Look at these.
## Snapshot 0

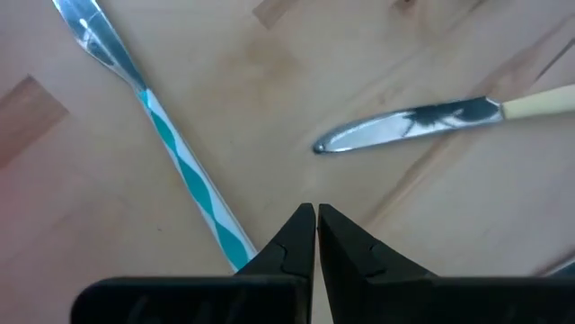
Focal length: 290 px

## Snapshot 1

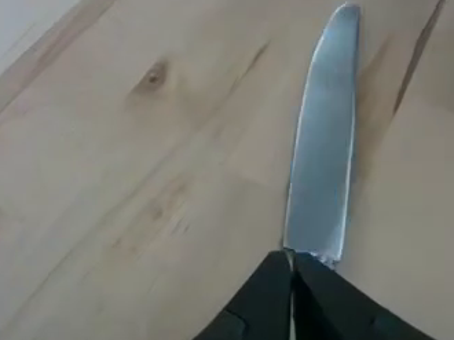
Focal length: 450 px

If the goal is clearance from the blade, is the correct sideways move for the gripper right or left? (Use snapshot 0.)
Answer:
left
